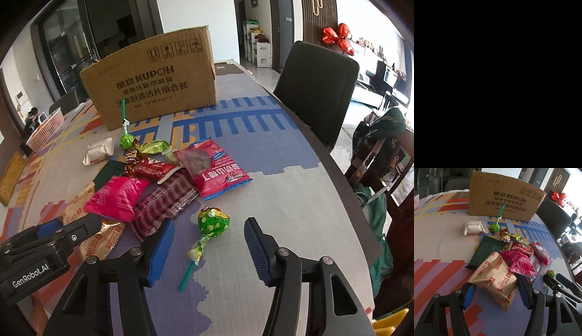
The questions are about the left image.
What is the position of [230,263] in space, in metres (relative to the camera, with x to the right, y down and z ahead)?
(0.018, 0.071, 0.117)

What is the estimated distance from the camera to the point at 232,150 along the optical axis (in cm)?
19.5

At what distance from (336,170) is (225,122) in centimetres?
17.3

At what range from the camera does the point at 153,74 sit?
7.92 inches

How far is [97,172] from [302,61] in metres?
0.789

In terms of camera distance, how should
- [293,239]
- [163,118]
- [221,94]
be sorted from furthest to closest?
[221,94] > [163,118] > [293,239]

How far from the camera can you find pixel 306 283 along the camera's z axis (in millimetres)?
94

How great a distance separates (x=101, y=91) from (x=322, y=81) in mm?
679

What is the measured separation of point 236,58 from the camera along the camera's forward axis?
1.094 meters

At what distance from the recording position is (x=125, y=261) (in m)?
0.065

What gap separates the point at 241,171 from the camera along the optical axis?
16.1cm

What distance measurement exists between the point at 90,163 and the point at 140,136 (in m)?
0.100

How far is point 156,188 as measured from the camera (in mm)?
164

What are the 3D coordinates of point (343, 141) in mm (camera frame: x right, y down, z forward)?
(1373, -374, 1169)

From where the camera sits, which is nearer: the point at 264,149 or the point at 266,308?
the point at 266,308

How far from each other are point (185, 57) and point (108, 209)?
225 millimetres

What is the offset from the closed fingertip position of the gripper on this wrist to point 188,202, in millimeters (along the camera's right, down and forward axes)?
(-21, -13, 23)

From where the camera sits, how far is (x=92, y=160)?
0.687 feet

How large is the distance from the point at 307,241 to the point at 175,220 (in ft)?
0.414

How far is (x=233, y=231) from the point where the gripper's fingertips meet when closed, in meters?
0.024

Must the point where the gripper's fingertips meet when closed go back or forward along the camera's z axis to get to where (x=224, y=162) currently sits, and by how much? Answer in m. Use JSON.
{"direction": "forward", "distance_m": 0.035}

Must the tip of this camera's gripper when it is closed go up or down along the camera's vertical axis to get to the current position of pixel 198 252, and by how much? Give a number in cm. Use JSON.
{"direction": "down", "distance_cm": 2.2}

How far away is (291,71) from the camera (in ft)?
1.721

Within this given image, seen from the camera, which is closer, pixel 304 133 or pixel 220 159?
pixel 220 159

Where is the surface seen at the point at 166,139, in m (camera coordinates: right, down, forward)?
(-0.065, -0.057, 0.227)

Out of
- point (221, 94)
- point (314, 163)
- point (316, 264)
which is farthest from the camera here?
point (221, 94)

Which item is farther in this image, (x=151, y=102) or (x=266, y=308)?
(x=151, y=102)
